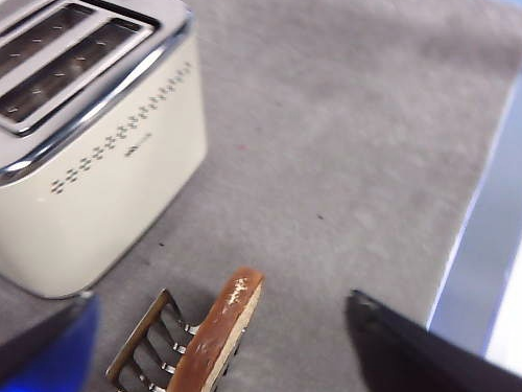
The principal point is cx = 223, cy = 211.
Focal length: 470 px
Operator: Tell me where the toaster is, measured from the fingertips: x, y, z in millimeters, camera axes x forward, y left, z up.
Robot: (191, 115, 80)
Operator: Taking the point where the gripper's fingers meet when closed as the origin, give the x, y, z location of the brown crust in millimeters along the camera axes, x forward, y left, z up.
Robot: (128, 6, -46)
